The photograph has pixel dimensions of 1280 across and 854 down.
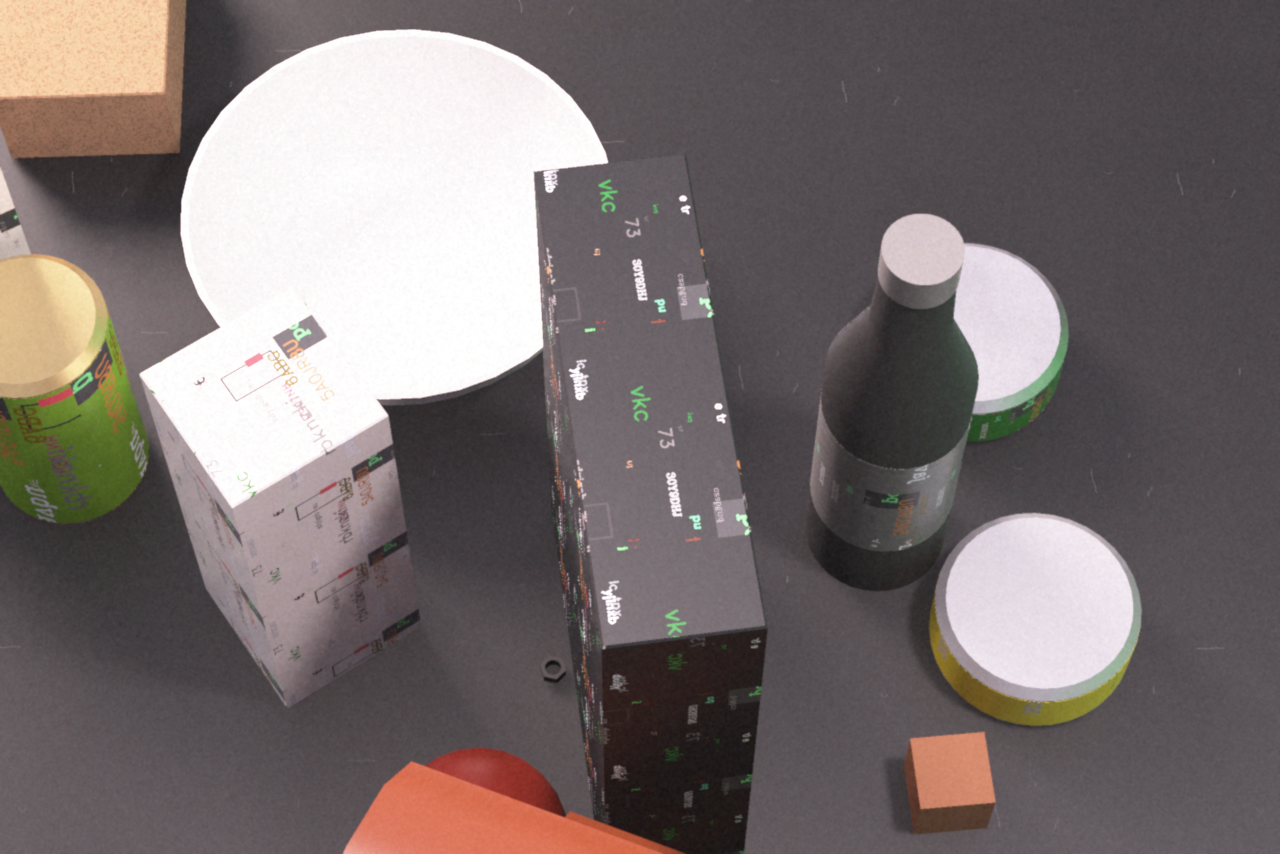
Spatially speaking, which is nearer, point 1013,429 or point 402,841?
point 402,841

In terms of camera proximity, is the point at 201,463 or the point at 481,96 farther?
the point at 481,96

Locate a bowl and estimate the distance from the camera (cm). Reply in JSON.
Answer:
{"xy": [388, 204], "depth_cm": 131.9}

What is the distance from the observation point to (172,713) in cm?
120.8

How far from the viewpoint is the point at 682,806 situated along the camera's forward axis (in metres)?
1.067

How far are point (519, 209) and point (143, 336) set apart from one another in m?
0.177

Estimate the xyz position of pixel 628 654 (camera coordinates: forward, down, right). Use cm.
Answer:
(93.5, 7.3, -0.4)

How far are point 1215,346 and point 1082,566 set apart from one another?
0.148 metres

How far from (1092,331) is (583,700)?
31.0 centimetres

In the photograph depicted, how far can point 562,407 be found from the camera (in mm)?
1005

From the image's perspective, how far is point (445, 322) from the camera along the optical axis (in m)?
1.291

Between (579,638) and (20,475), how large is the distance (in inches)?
10.35

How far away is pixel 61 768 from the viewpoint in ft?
3.926

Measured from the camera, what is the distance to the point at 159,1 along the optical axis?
131.6 centimetres

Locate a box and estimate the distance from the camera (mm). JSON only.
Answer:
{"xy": [288, 493], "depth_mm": 1058}

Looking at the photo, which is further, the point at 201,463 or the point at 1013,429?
the point at 1013,429

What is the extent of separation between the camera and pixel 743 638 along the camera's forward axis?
0.937m

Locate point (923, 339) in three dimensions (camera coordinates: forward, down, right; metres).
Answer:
(1.072, -0.032, 0.105)

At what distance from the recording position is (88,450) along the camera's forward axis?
1.196 meters
